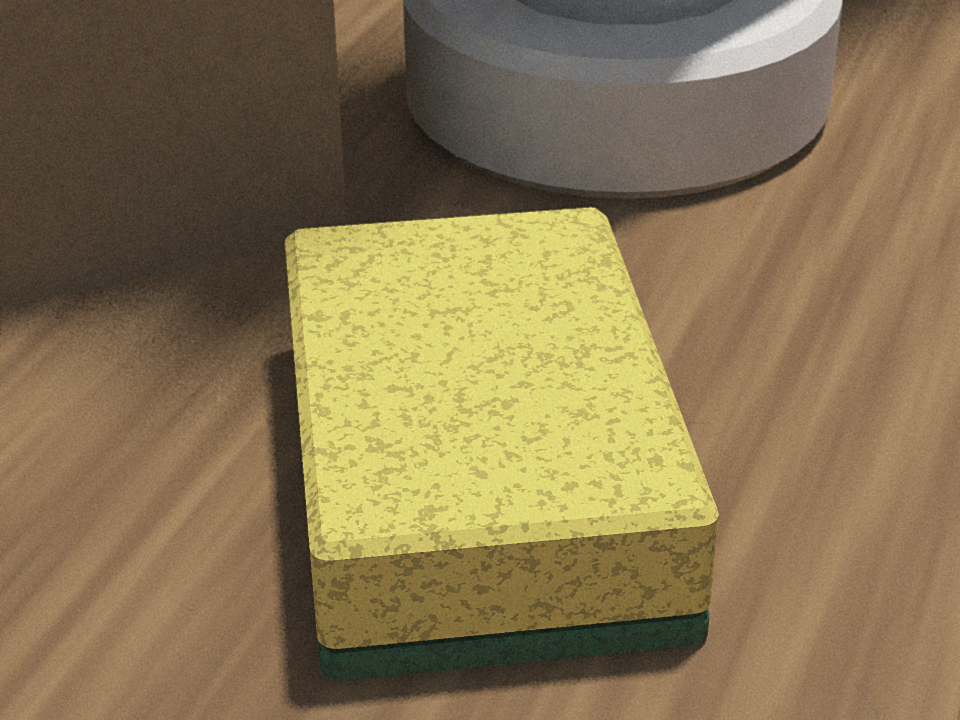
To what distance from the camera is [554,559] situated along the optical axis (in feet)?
0.90

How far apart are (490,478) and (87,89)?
0.13 m

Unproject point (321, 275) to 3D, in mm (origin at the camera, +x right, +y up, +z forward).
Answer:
(-29, 16, 331)

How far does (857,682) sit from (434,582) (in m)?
0.07

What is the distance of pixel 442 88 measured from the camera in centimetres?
41.4

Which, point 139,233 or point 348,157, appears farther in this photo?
point 348,157

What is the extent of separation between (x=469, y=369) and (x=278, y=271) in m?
0.09

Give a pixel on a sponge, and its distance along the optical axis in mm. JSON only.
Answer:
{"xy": [490, 448], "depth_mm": 287}

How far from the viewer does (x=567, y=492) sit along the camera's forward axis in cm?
27.7

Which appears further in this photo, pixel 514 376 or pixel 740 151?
pixel 740 151

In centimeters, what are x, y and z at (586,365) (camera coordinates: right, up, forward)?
(1.8, -0.1, 30.6)

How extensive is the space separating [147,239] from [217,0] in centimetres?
5.5

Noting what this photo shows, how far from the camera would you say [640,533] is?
0.27 m

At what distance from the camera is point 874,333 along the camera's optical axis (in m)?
0.36

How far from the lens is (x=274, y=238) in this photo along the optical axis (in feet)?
1.28

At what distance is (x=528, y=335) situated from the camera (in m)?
0.31

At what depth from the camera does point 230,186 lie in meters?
0.38

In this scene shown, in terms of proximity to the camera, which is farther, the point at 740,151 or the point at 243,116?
the point at 740,151
